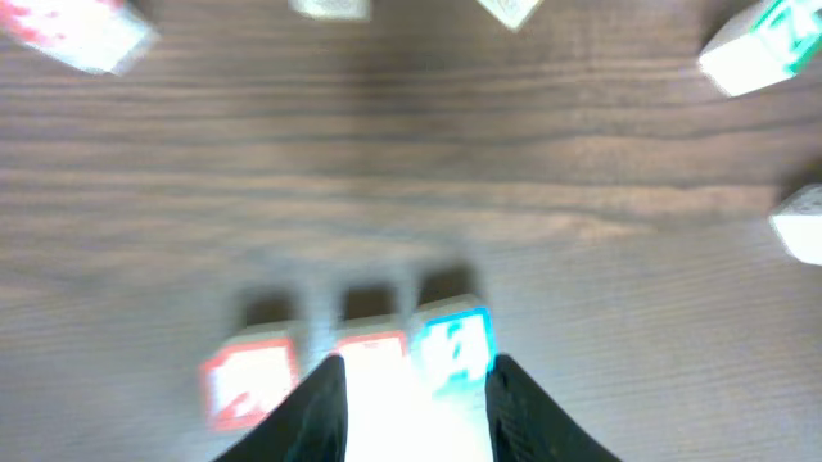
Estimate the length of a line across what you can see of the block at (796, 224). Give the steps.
True size ≈ 3.5 cm
Edge pixels: (796, 193), (796, 257)
Size in pixels = 257 - 193 = 64 px
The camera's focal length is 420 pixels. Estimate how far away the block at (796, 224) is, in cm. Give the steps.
Distance from the camera = focal length * true size / size in pixels = 420 * 3.5 / 64 = 23.0 cm
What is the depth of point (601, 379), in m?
0.22
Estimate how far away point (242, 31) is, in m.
0.19
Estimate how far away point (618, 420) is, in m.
0.22
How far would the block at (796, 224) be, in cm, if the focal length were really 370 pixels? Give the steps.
Distance from the camera = focal length * true size / size in pixels = 370 * 3.5 / 64 = 20.2 cm
